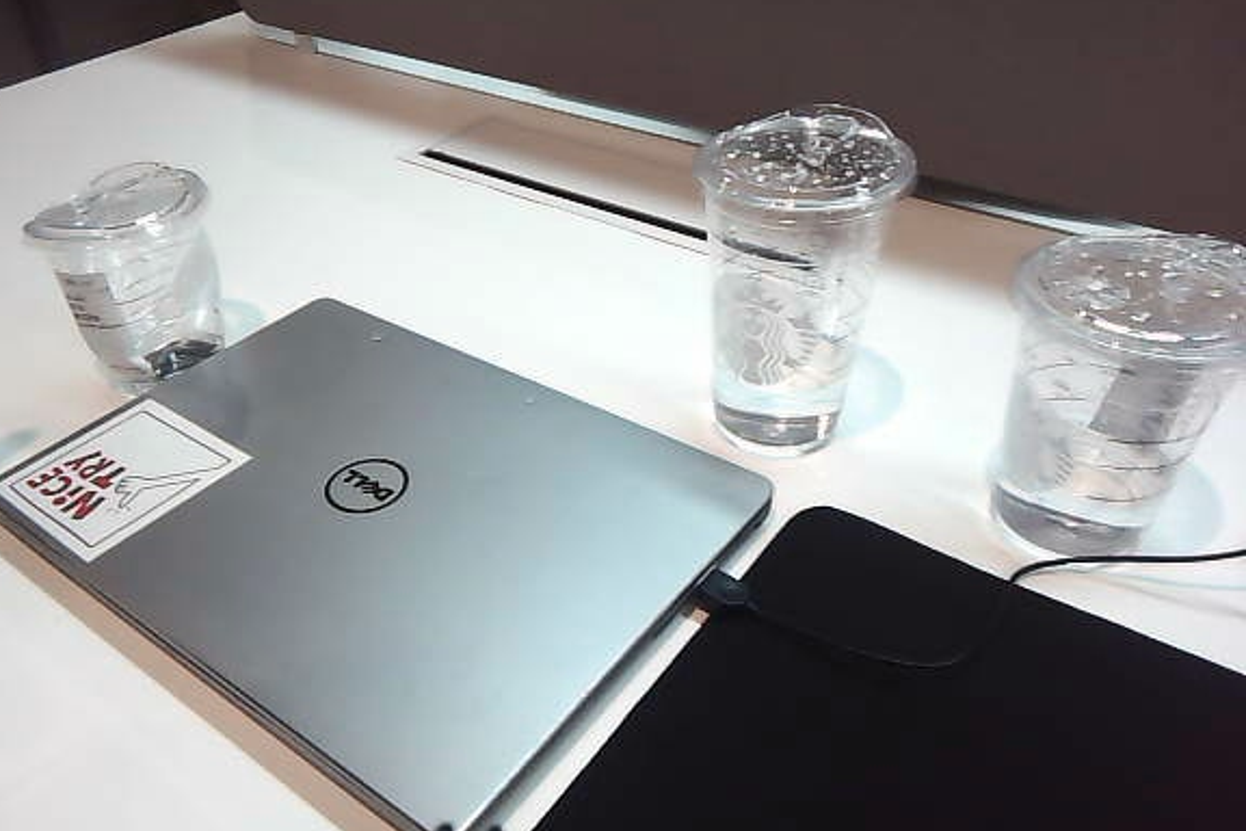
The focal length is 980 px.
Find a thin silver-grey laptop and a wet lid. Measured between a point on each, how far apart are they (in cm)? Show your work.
Thin silver-grey laptop: at (403, 544), depth ≈ 44.0 cm
Wet lid: at (805, 159), depth ≈ 43.5 cm
Offset across the image ≈ 24.6 cm
Depth offset = 44.0 − 43.5 = 0.5 cm
Distance = √(offset across the image² + depth offset²) = √(24.6² + 0.5²) = 24.6 cm
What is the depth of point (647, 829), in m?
0.339
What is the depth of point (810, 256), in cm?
42.6
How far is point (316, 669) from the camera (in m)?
0.389
